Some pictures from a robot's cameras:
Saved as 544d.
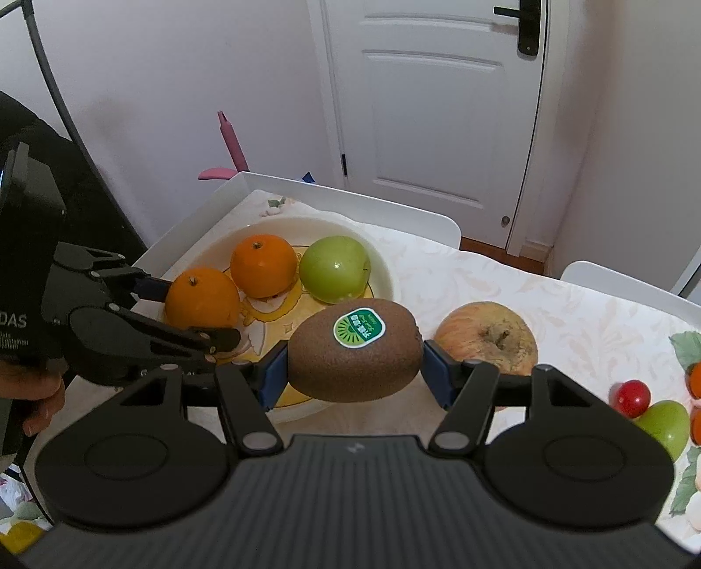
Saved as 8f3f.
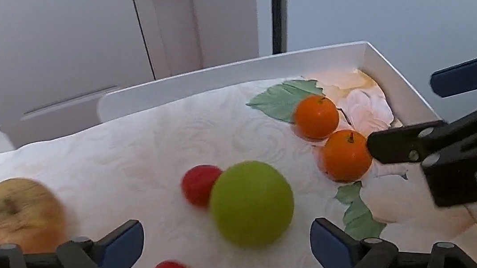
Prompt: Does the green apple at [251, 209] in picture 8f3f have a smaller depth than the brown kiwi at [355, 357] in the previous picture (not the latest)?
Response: No

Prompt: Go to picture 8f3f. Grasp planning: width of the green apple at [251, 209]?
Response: About 50 millimeters

